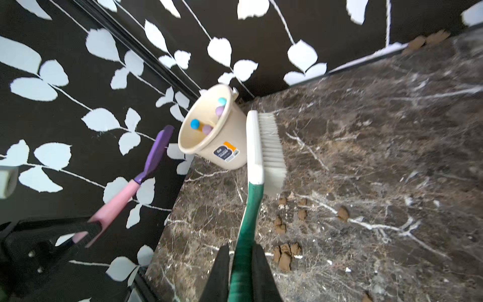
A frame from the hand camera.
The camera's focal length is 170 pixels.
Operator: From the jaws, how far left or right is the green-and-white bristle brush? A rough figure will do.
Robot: 0.02 m to the right
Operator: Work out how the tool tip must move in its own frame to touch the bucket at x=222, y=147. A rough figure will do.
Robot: 0.05 m to the left; 0.10 m down; 0.35 m forward
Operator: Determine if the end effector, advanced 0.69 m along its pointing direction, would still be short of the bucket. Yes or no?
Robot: No
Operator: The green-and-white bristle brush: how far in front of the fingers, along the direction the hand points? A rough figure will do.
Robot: 0.04 m
